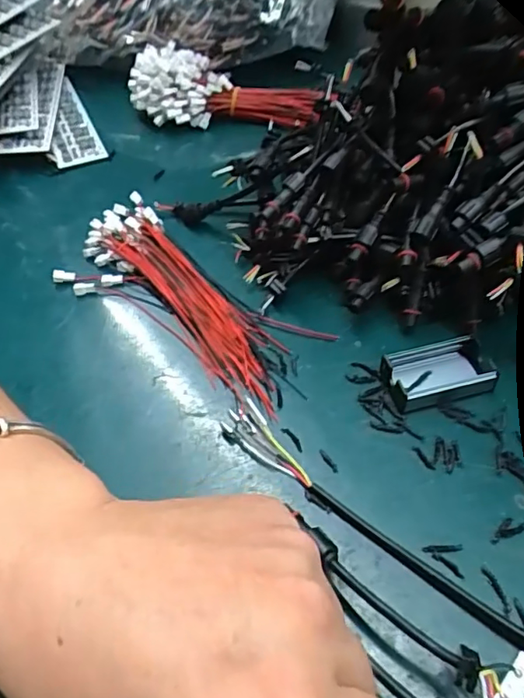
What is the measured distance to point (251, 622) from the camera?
135 millimetres

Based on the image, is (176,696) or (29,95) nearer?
(176,696)

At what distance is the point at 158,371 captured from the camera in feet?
1.027

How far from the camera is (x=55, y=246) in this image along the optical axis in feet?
1.278

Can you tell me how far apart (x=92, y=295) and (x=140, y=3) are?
313 millimetres

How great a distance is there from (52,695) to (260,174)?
0.286 m

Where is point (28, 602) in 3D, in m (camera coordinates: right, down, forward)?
(-0.060, 0.065, 0.144)

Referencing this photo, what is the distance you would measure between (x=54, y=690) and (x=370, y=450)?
174mm

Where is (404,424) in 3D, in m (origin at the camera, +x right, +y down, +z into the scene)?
(0.071, 0.037, 0.277)

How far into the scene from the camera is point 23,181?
17.24 inches

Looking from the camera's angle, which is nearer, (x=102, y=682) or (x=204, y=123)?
(x=102, y=682)

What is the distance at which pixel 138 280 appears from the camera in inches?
14.06

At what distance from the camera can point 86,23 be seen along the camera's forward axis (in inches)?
20.57

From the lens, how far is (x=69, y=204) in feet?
1.380

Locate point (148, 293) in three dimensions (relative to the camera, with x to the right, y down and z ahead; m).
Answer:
(-0.072, -0.035, 0.351)

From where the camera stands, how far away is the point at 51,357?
325 mm

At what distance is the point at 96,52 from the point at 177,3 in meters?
0.096

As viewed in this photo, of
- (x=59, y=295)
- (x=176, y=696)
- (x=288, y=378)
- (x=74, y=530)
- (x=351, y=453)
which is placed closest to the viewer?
(x=176, y=696)

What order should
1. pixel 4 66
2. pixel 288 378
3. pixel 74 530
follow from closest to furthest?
pixel 74 530
pixel 288 378
pixel 4 66

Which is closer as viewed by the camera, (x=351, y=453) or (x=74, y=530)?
(x=74, y=530)

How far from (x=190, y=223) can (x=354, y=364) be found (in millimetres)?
170

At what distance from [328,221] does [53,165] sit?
9.94 inches

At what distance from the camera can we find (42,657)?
137 millimetres
